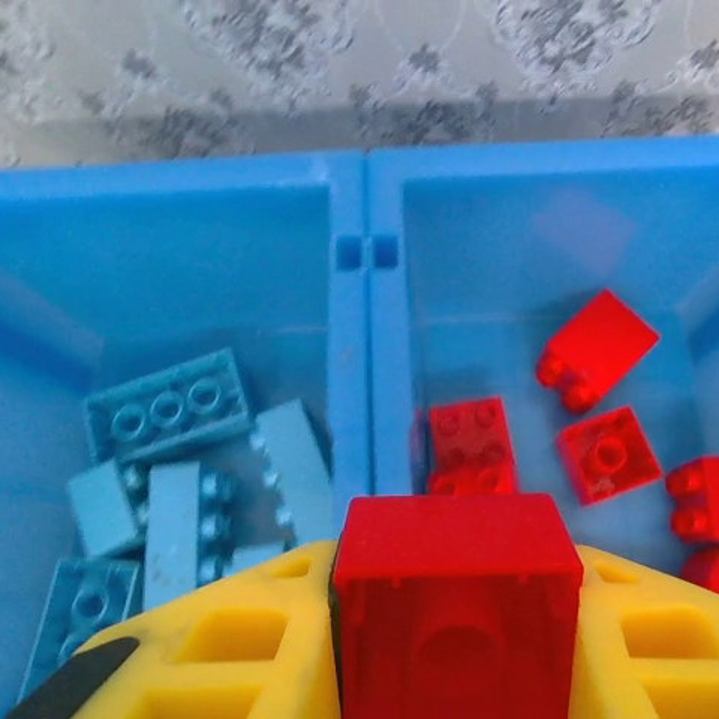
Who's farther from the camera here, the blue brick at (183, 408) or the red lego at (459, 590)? the blue brick
